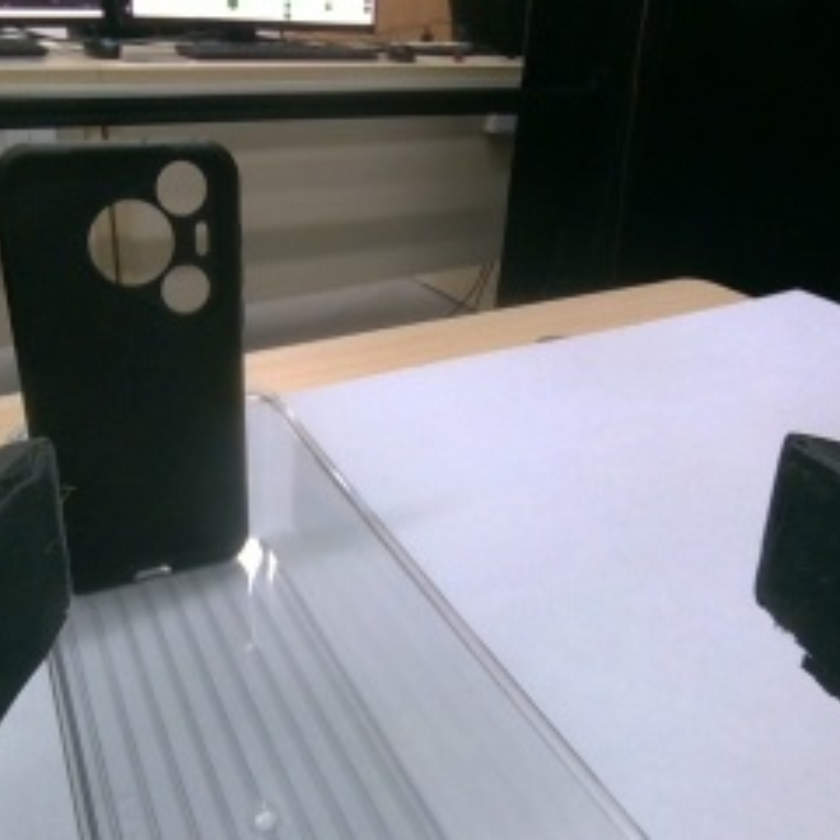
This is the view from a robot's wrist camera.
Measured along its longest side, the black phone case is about 16.3 cm.
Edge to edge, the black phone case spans 7.5 cm.
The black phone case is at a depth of 26.6 cm.
